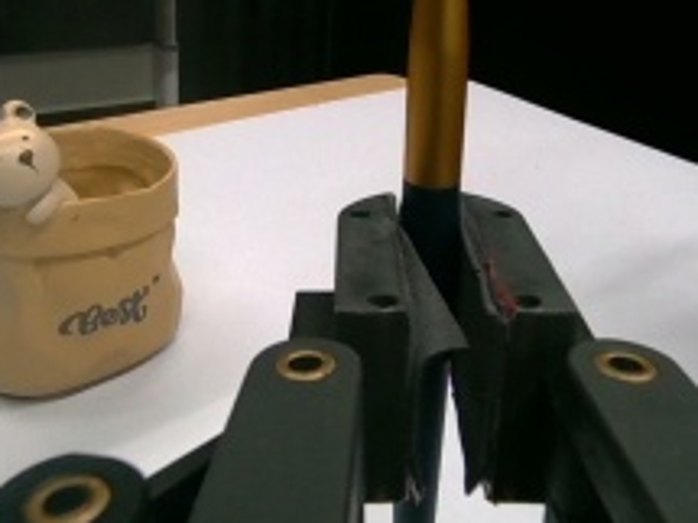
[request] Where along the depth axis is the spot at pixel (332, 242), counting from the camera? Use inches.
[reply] 15 inches.
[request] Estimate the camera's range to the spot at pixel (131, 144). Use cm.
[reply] 28 centimetres.
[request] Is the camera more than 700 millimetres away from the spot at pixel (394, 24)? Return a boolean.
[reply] True
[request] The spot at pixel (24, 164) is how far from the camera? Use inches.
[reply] 8 inches.
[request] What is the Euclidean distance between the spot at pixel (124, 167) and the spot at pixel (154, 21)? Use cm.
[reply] 165 centimetres.
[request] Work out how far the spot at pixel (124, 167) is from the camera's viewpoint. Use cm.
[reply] 29 centimetres.
